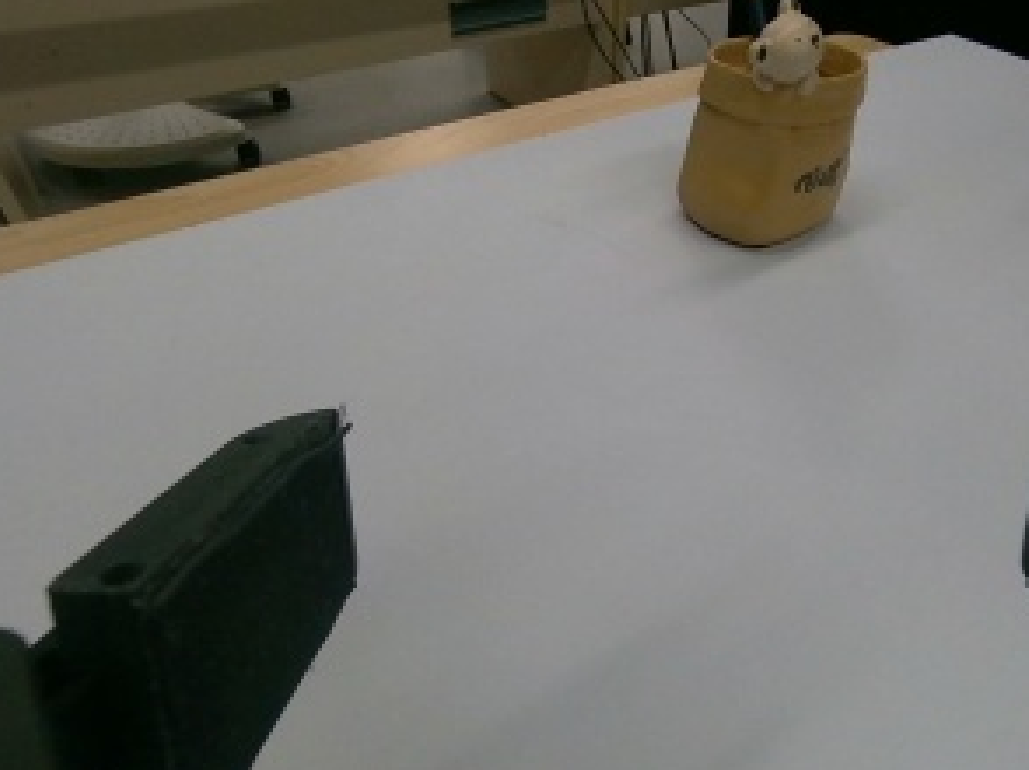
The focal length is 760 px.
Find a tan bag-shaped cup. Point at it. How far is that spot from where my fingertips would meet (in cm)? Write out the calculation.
Where the fingertips would meet: at (674, 449), depth ≈ 11.4 cm
Tan bag-shaped cup: at (764, 162), depth ≈ 33.8 cm
Ahead = object depth - fingertip depth = 33.8 - 11.4 = 22.4 cm
Right of the fingertips ≈ 5.9 cm
Down from the fingertips ≈ -11.3 cm
Straight-line distance = sqrt(ahead^2 + right^2 + down^2) = sqrt(22.4^2 + 5.9^2 + (-11.3)^2) = 25.8 cm
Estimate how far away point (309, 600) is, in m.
0.08
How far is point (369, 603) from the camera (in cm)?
21.4
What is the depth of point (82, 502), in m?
0.24
